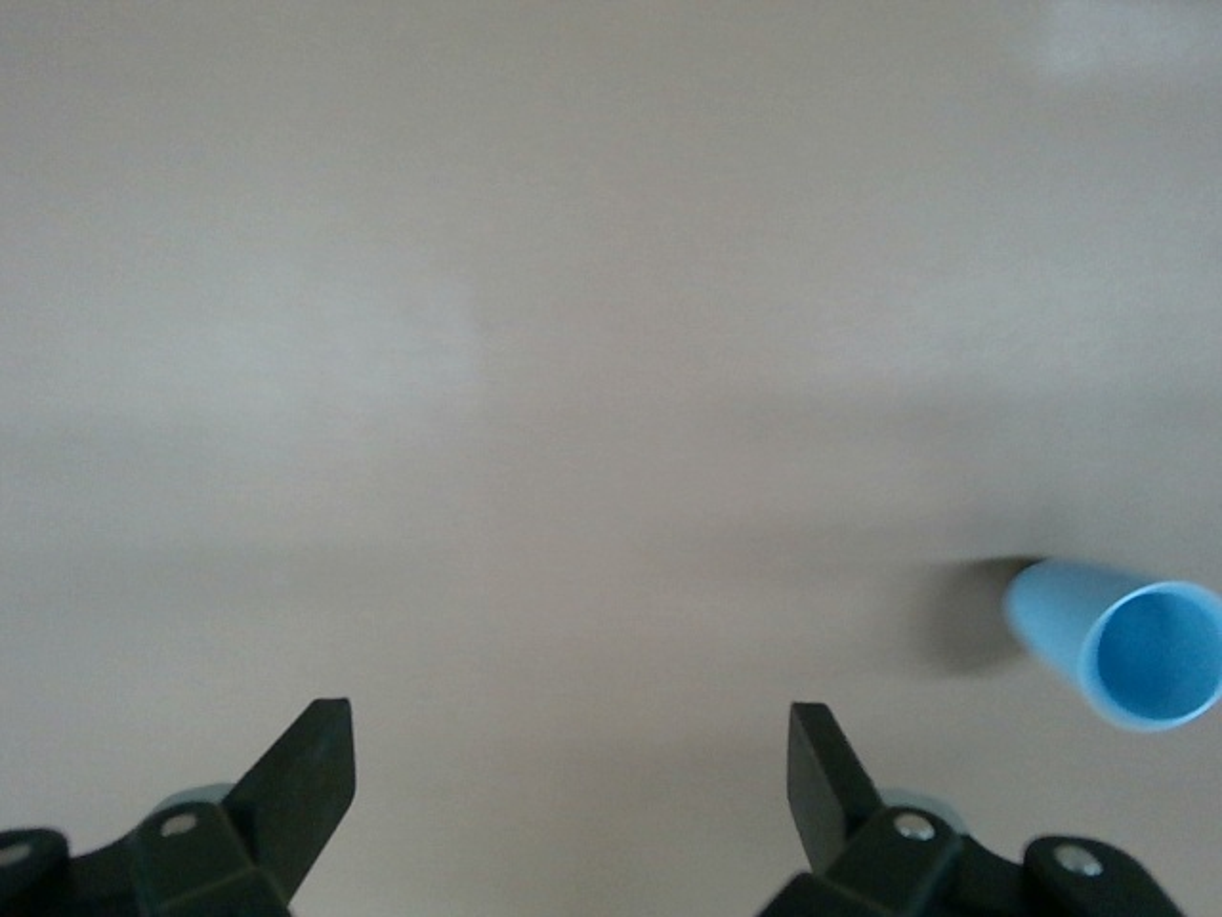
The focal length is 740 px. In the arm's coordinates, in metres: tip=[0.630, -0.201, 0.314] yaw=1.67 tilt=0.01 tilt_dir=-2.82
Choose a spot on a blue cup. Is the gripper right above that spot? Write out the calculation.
Blue cup: at (1135, 640)
Where the gripper would land: (603, 526)
Offset right in the picture ≈ 0.320 m
Offset up in the picture ≈ -0.069 m
Picture right, in the arm's axes = (cos(yaw), sin(yaw)) = (cos(1.67), sin(1.67)) = (-0.099, 0.995)
Picture up, in the arm's axes = (-sin(yaw), cos(yaw)) = (-0.995, -0.099)
Move = offset right × picture right + offset up × picture up = 0.320 × (-0.099, 0.995) + (-0.069) × (-0.995, -0.099) = (0.037, 0.325) m
Target = tip + move = (0.630, -0.201) + (0.037, 0.325) = (0.667, 0.124) m
Distance to move = √(0.037² + 0.325²) = 0.327 m
Lined up (within 0.02 m)? 0.327 ≥ 0.02, so no
